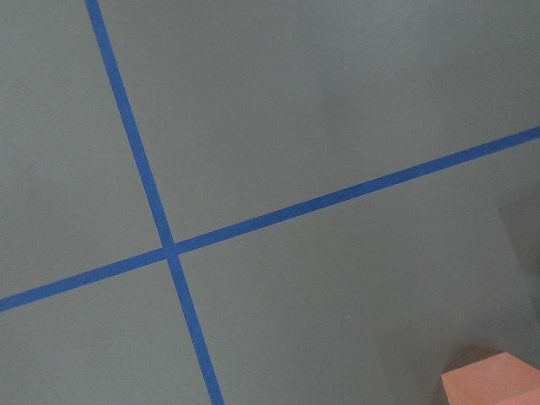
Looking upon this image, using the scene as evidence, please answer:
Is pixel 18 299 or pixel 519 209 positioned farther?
pixel 519 209

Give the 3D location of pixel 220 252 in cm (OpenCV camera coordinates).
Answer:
(-4.2, 4.1, 33.3)

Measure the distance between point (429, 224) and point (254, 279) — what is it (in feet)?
0.522

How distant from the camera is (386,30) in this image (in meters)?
0.343

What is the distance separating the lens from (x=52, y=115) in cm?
32.8

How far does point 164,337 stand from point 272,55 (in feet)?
0.845

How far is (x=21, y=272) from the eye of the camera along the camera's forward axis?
32.5cm

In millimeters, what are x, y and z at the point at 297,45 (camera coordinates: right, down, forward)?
(24, -137, 339)

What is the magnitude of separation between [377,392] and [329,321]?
0.246 feet

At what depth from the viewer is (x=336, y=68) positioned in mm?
340

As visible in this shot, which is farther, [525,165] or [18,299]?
[525,165]

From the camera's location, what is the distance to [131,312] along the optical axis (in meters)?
0.329

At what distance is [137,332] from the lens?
0.329 meters

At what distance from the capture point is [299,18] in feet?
1.113

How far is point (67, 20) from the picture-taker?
0.330m

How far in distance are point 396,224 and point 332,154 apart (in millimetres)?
81

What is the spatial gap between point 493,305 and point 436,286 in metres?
0.054

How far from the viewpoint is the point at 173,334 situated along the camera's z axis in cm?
33.0

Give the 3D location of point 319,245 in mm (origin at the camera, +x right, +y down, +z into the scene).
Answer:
(42, 36, 337)

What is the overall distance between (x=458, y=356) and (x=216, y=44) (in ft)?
1.123
